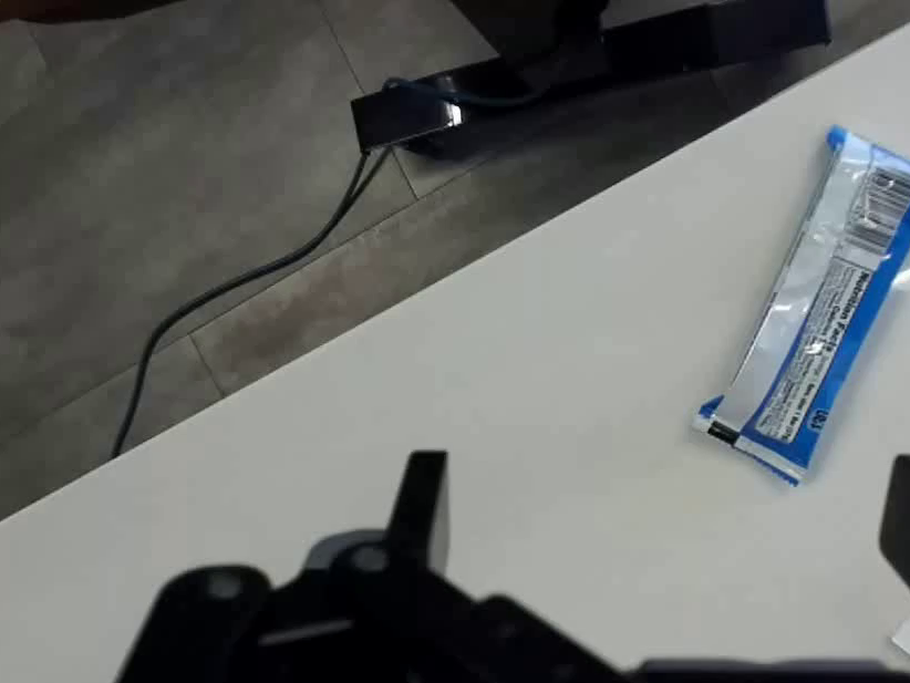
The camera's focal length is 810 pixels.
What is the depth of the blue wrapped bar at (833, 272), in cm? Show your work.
Physical span ~ 14.1 cm
Opposite edges: (745, 453), (892, 153)
Span in pixels = sqrt((892 - 745)**2 + (453 - 153)**2) = 334 px
Depth = focal length * physical span / span in pixels = 810 * 14.1 / 334 = 34.2 cm
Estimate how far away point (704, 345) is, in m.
0.374
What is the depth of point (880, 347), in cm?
35.4
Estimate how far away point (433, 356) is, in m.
0.411
